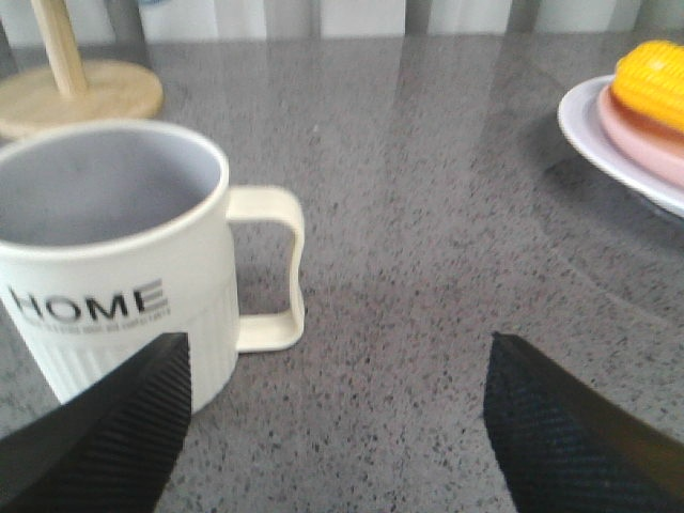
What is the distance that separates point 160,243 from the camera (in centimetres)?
15.4

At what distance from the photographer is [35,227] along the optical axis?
0.199m

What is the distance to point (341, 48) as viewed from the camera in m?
0.551

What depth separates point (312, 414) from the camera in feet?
0.713

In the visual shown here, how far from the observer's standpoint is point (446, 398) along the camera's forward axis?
8.91 inches

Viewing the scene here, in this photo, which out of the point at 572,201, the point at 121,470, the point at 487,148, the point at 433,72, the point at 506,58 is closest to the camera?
the point at 121,470

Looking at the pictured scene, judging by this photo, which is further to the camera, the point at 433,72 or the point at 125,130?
the point at 433,72

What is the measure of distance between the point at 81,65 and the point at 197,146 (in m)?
0.284

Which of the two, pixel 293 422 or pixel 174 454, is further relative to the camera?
pixel 293 422

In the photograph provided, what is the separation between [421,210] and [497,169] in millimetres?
80

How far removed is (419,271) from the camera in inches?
11.33

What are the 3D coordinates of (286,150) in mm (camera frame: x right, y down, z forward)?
(-38, -69, 384)

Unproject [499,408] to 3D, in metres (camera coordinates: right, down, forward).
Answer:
(0.033, 0.034, 0.109)

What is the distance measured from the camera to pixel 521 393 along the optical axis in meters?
0.098

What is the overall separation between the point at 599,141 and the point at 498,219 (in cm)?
8.6

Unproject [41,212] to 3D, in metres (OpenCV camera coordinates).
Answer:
(-0.112, -0.012, 0.200)

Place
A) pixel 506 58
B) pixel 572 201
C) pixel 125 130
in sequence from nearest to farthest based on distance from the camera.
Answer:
pixel 125 130 < pixel 572 201 < pixel 506 58

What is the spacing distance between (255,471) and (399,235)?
0.524 feet

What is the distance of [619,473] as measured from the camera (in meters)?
0.067

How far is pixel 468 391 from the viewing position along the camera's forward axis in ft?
0.752

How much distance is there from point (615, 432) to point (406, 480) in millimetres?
138

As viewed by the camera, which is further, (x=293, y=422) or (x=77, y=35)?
(x=77, y=35)

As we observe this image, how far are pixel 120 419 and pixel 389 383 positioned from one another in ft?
0.534
